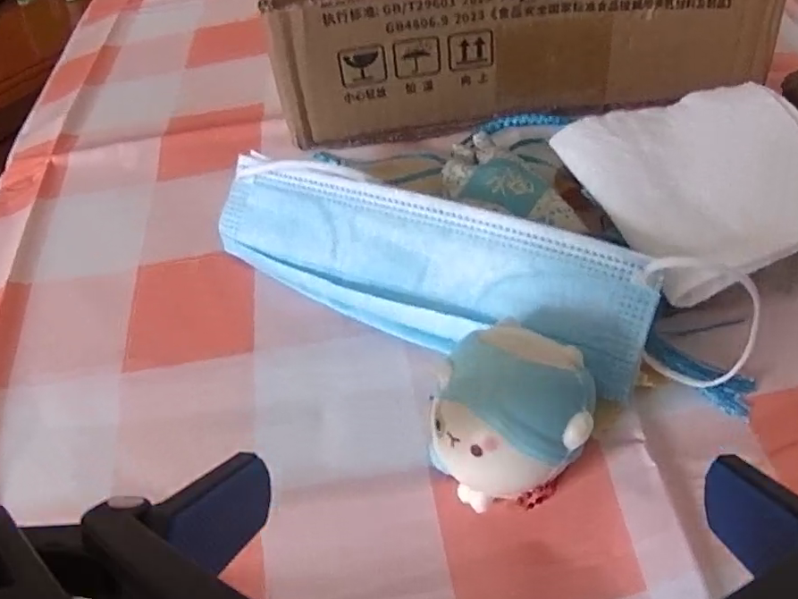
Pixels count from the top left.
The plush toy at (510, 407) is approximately 4.3 cm in width.
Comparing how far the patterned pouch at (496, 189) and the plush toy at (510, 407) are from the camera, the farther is the patterned pouch.
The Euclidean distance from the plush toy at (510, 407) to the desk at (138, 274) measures 18.3 cm.
